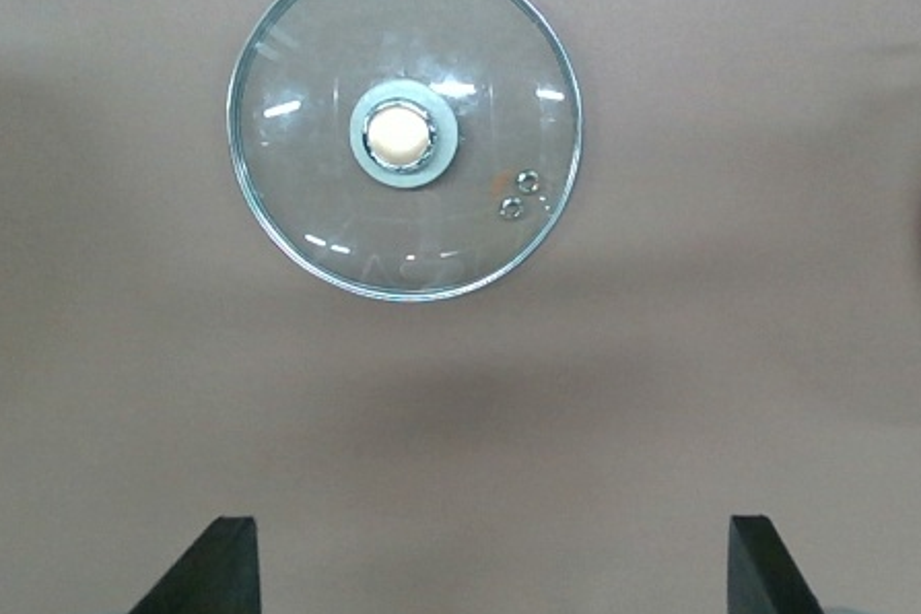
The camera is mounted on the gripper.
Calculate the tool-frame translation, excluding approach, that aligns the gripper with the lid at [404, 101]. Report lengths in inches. 3.1 inches left and 4.5 inches up
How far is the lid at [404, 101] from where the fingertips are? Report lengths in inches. 14.8 inches
